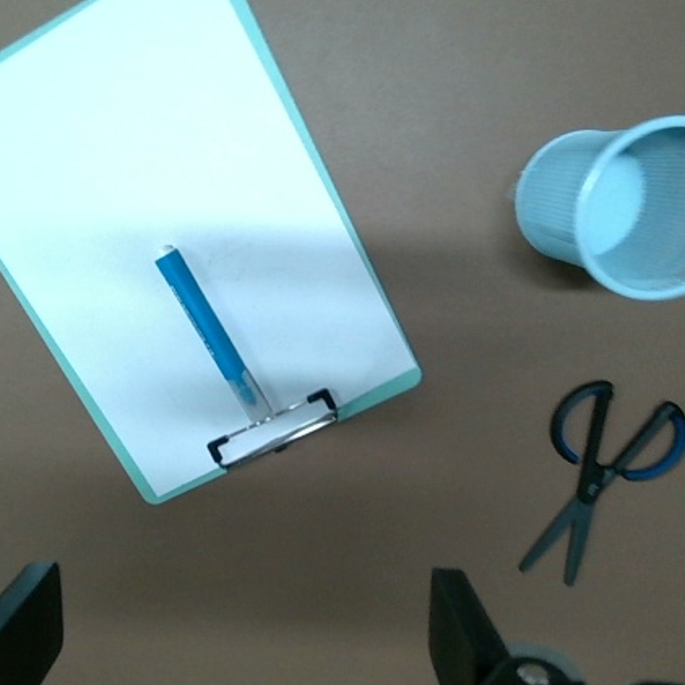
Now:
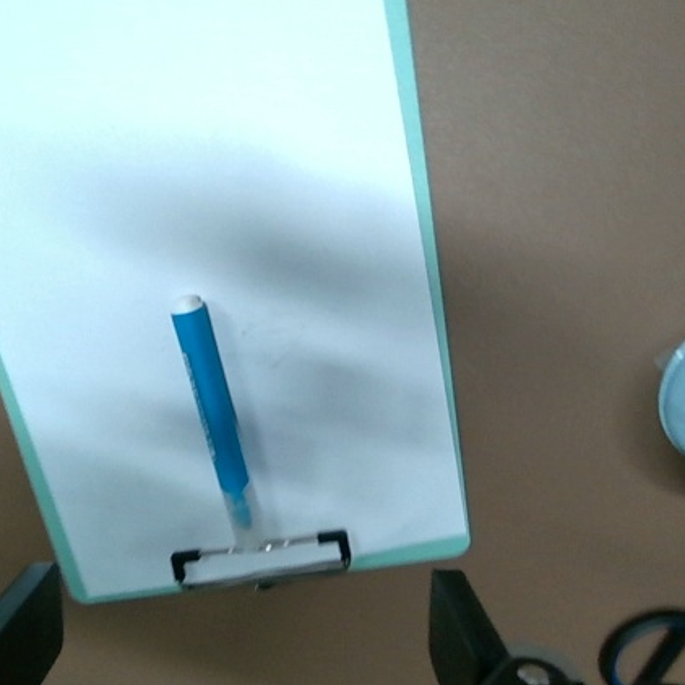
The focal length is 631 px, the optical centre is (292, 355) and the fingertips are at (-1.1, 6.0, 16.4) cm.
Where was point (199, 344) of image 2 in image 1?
[179, 275]
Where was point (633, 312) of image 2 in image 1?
[479, 166]
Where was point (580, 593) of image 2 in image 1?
[517, 388]
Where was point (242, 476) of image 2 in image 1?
[238, 364]
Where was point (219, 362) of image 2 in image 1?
[197, 286]
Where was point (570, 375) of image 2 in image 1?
[450, 225]
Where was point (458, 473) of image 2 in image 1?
[395, 323]
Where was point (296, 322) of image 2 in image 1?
[243, 243]
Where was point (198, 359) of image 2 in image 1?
[181, 286]
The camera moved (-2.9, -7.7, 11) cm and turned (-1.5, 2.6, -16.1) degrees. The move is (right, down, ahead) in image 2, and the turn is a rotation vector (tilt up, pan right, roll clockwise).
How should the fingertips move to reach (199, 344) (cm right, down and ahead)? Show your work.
In image 1: (179, 275)
Lens distortion: small
With the camera's turn undone = (179, 275) rotated by (1.5, -2.6, 16.1) degrees = (178, 225)
Shift in y = 225 − 344 = -119 px
Pixels from centre = 225 − 355 = -130 px
Depth = (focal length × move down − pixels from centre × move ahead) ÷ shift = (631 × (-7.7) − (-130) × 11) ÷ (-119) = (-4858.7 − (-1430)) ÷ (-119) = -3428.7 ÷ (-119) = 28.8 cm
Right of the camera = (x − centre x) × depth ÷ focal length = (199 − 292) × 28.8 ÷ 631 = -4.2 cm
Down from the camera = (y − centre y) × depth ÷ focal length = (344 − 355) × 28.8 ÷ 631 = -0.5 cm
From the fingertips = (right, down, depth) − fingertips = (-4.2, -0.5, 28.8) − (-1.1, 6.0, 16.4) = (-3.1, -6.5, 12.4) cm
If I closed now, would that point be between the fingertips? no
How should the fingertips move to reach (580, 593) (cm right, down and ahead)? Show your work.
In image 1: (517, 388)
Lens distortion: small
With the camera's turn undone = (517, 388) rotated by (1.5, -2.6, 16.1) degrees = (470, 427)
Shift in y = 427 − 593 = -166 px
Pixels from centre = 427 − 355 = 72 px
Depth = (focal length × move down − pixels from centre × move ahead) ÷ shift = (631 × (-7.7) − 72 × 11) ÷ (-166) = (-4858.7 − 792) ÷ (-166) = -5650.7 ÷ (-166) = 34.0 cm
Right of the camera ≈ 15.7 cm
Down from the camera ≈ 13.0 cm
From the fingertips = (right, down, depth) − fingertips = (15.7, 13.0, 34.0) − (-1.1, 6.0, 16.4) = (16.8, 7.0, 17.6) cm
If I closed now, would that point be between the fingertips? no
